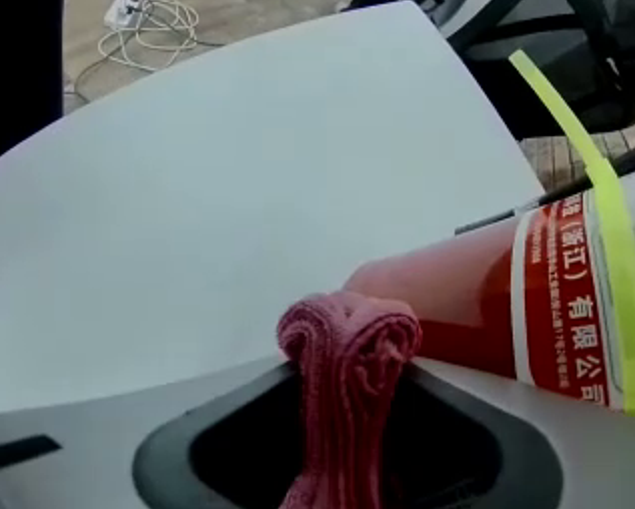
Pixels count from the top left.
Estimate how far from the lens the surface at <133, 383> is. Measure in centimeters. 12.8 centimeters
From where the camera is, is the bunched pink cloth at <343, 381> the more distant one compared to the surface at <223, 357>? no
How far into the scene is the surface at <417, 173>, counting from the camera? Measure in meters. 0.266 meters
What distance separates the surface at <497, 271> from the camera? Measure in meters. 0.095 meters
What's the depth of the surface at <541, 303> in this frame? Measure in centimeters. 7.7 centimeters
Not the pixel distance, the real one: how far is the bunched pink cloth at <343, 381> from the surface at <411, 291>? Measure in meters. 0.056 meters
